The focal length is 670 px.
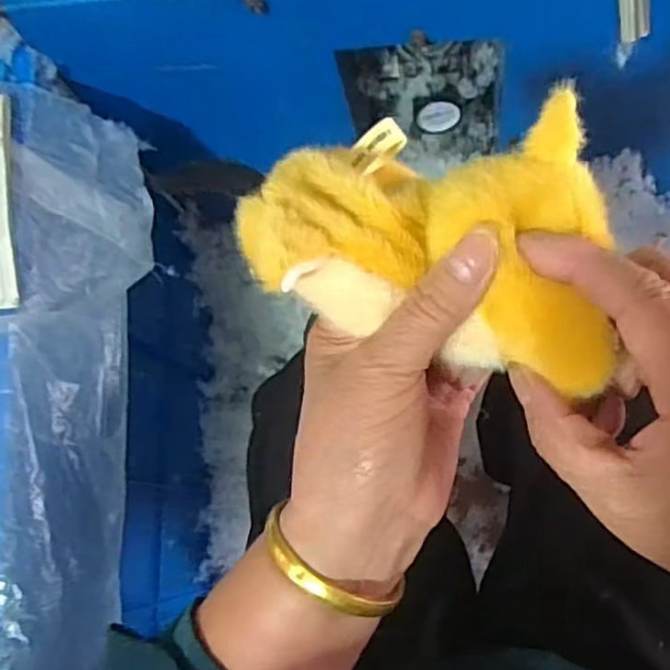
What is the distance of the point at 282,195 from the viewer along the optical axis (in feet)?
0.81

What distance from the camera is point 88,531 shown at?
1.871ft

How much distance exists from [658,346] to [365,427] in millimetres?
98

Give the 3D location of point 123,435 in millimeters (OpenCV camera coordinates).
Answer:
(-187, 97, 627)

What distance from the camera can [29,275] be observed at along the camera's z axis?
0.59 metres

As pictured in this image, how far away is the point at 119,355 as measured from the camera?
635 millimetres

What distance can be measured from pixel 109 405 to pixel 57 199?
0.18 metres

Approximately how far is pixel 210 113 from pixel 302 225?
1.715ft

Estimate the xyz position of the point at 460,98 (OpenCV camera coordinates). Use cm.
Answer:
(13.9, -23.8, 75.0)

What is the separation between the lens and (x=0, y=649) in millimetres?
504

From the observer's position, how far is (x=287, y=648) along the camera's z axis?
24.5cm

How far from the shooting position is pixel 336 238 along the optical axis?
0.23m

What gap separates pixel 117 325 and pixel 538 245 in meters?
0.49

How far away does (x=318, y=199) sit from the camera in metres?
0.24

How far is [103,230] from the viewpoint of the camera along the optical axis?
64.9cm

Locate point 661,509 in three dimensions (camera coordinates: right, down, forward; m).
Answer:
(0.108, 0.057, 0.202)

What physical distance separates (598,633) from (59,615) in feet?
1.35

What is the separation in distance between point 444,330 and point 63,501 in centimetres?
43.6
